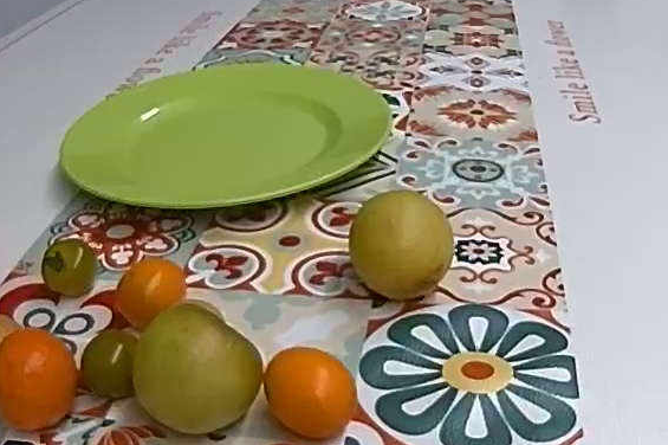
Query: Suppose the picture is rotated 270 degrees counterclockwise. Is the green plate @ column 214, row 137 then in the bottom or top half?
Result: top
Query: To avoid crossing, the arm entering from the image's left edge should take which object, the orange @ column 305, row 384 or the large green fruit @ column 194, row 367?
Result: the large green fruit
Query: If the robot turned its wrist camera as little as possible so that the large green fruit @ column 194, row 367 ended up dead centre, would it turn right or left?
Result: left
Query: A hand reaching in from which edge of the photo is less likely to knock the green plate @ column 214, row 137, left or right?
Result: right
